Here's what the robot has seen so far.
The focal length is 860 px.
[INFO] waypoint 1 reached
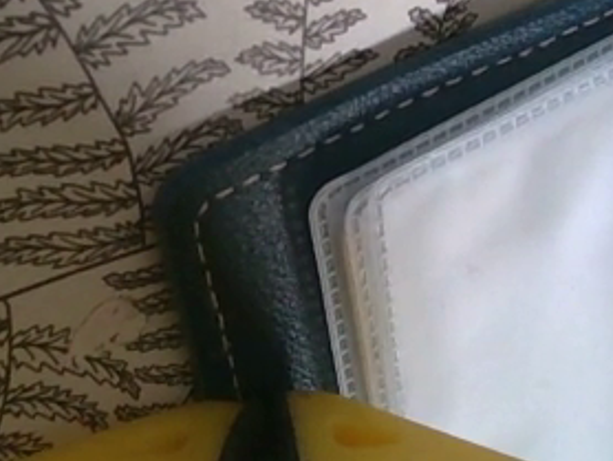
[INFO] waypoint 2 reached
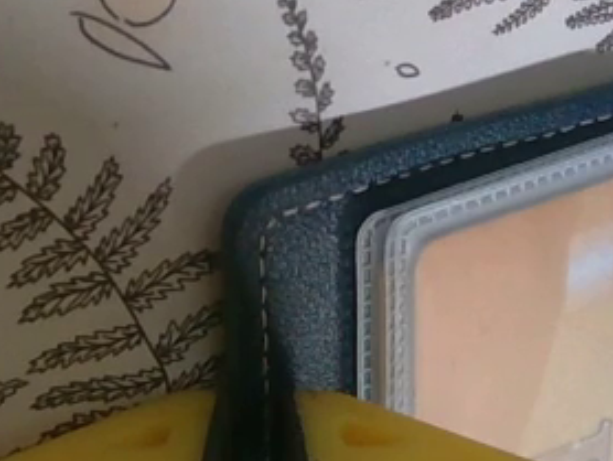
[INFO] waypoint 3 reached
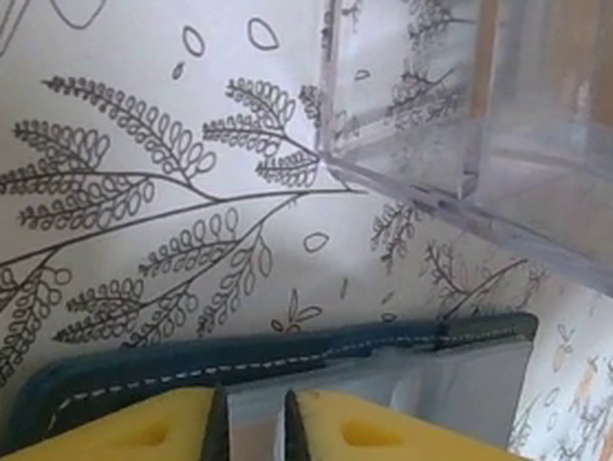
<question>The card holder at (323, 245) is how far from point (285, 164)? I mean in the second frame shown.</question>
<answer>9 millimetres</answer>
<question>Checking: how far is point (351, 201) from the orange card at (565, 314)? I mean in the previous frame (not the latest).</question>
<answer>34 millimetres</answer>
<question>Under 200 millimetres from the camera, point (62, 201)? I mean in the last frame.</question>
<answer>yes</answer>
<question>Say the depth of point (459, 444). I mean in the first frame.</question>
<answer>79 millimetres</answer>
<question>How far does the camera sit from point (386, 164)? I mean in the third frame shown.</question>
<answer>133 millimetres</answer>
